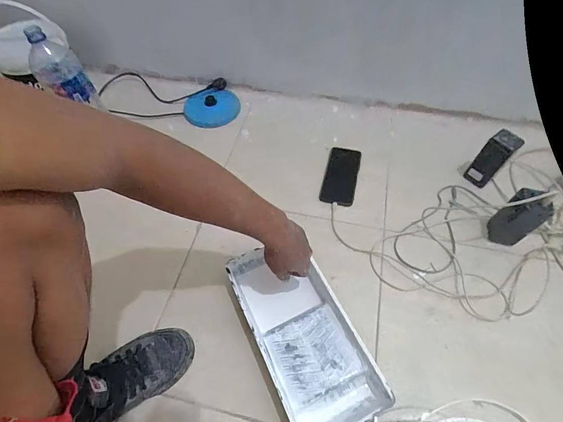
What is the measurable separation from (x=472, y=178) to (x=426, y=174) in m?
0.12

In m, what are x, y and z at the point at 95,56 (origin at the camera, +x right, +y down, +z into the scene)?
(-0.567, -0.471, 0.971)

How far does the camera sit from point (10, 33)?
2.587 feet

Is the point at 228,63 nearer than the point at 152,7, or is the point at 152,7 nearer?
the point at 152,7

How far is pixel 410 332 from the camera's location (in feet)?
1.91

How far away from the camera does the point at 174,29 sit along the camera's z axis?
690mm

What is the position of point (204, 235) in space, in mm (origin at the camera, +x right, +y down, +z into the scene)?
(-177, 55, 729)

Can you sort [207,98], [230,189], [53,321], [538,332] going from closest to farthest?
[53,321] → [230,189] → [538,332] → [207,98]

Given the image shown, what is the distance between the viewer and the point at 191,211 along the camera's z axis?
1.175 ft

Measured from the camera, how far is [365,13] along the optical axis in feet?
1.98

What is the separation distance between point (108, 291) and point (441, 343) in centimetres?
62.3

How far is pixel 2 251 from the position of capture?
220mm

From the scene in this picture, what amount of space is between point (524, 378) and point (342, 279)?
0.34m

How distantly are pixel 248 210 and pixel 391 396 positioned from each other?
0.36m

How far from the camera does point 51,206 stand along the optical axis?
0.811 ft

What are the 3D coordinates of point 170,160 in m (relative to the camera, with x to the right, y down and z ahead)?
(-0.110, -0.050, 0.317)

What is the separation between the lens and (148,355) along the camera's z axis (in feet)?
1.74

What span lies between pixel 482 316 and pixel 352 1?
61.5 cm

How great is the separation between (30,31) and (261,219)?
0.60m

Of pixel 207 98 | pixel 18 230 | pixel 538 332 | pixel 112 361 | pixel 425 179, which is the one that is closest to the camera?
pixel 18 230

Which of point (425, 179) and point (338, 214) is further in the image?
point (425, 179)

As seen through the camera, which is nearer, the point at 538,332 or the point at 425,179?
the point at 538,332

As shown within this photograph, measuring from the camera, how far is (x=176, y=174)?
1.052 ft
